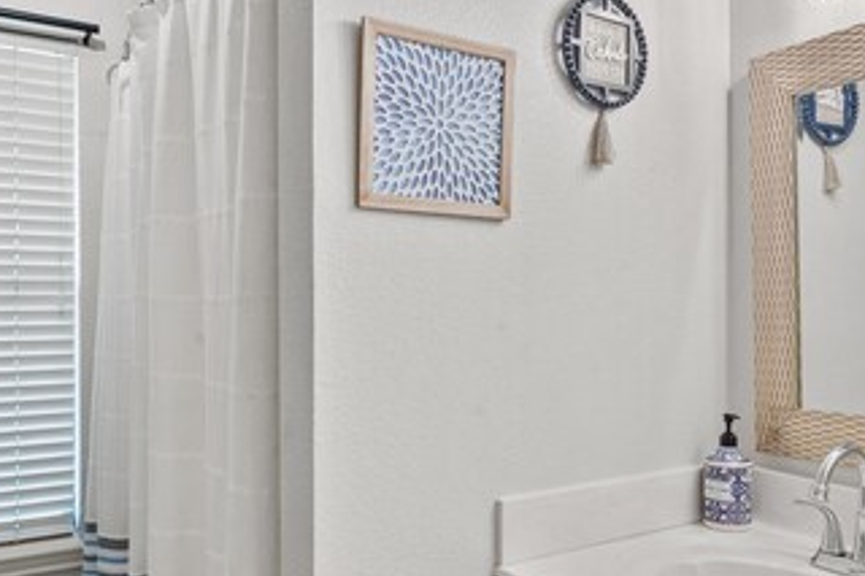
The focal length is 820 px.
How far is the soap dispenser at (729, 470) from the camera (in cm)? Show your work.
Endpoints: (726, 412), (726, 528)
Actual span ≈ 22.3 cm
Span in the image = 528 − 412 = 116 px
Depth = focal length × actual span ÷ span in the image = 820 × 22.3 ÷ 116 = 157.6 cm
